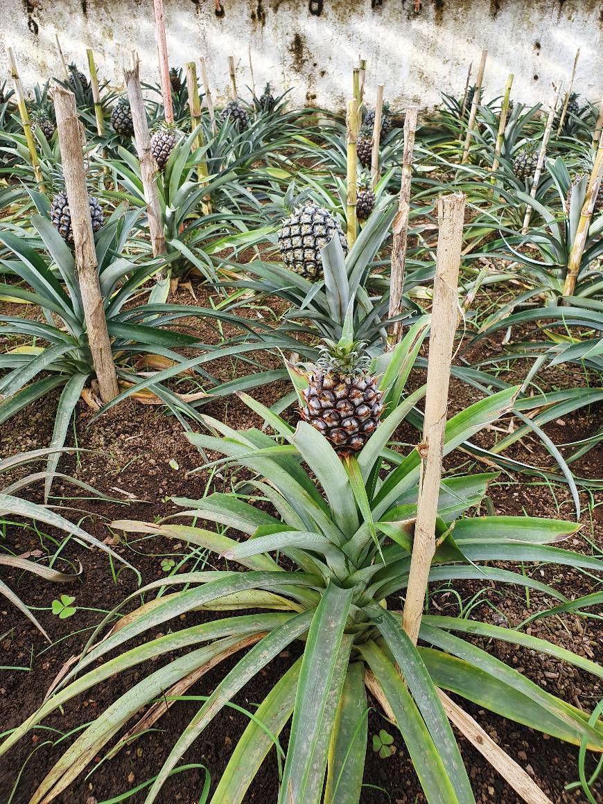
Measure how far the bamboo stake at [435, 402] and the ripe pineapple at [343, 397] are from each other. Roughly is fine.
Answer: About 36 centimetres.
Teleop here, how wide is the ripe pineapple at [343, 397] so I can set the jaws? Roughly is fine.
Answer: My estimate is 14 centimetres.
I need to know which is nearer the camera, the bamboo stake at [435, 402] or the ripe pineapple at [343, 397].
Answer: The bamboo stake is nearer the lens.
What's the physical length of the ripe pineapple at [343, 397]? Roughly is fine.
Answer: It comes to about 20 centimetres.
